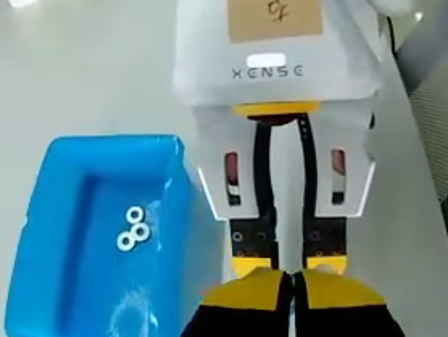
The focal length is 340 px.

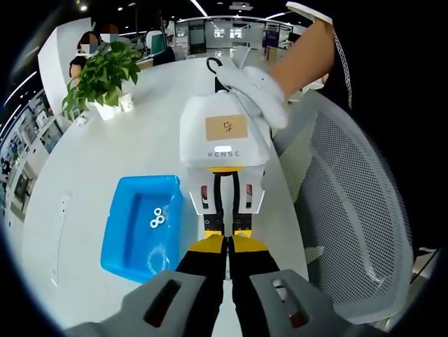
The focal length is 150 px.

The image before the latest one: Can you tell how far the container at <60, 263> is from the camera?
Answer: 252 millimetres
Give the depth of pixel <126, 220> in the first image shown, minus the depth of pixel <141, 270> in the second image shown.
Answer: 107 millimetres
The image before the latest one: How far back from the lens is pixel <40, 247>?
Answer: 235 millimetres
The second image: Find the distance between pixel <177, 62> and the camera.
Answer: 1208 millimetres
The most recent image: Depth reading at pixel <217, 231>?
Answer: 163 millimetres
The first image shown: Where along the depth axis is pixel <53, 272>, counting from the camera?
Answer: 244 millimetres
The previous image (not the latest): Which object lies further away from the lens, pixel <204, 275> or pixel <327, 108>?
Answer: pixel <204, 275>
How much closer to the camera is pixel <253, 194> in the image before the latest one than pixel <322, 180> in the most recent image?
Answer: 83 millimetres
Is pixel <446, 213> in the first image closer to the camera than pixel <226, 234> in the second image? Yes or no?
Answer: no
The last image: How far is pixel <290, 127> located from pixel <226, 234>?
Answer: 274 millimetres
